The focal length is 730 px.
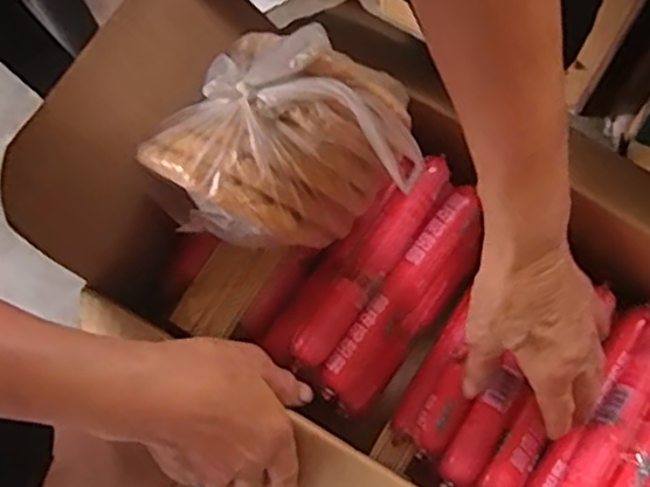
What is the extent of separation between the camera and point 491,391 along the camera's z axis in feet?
1.509

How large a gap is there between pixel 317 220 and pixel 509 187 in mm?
113

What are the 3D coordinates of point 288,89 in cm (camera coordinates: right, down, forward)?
(-1.8, -7.9, 39.2)

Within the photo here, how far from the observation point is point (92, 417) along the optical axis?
343mm

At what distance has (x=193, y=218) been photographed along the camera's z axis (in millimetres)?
433

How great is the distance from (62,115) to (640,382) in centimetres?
39.4

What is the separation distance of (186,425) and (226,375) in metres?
0.032

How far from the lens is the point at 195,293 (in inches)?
19.02

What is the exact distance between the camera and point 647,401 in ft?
1.465

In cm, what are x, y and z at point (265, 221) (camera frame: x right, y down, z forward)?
(-3.0, -1.1, 39.5)

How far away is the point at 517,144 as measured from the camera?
334 millimetres

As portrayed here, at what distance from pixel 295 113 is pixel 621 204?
0.730 feet

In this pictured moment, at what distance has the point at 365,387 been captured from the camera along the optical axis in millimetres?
473

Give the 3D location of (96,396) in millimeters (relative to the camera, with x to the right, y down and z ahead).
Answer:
(-104, 71, 339)

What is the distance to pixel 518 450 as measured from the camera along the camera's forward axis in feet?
1.471

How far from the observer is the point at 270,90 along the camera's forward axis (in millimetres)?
394
